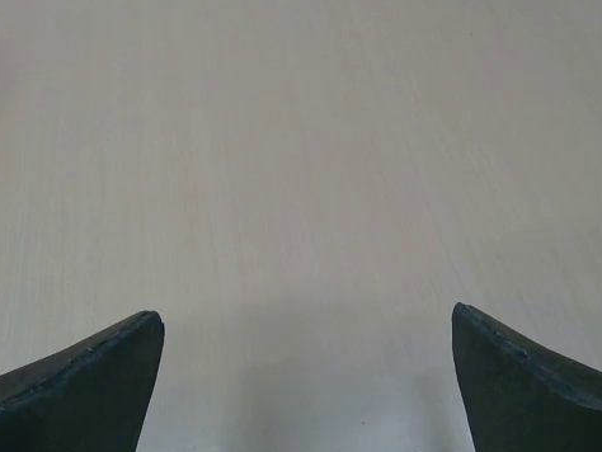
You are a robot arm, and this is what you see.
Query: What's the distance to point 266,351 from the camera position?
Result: Roughly 0.195 meters from the viewpoint.
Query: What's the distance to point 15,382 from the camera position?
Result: Roughly 0.091 meters from the viewpoint.
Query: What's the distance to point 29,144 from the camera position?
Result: Roughly 0.272 meters from the viewpoint.
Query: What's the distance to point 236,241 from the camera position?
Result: Roughly 0.224 meters from the viewpoint.
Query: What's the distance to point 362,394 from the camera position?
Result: Roughly 0.181 meters from the viewpoint.
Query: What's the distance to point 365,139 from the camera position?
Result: Roughly 0.247 meters from the viewpoint.
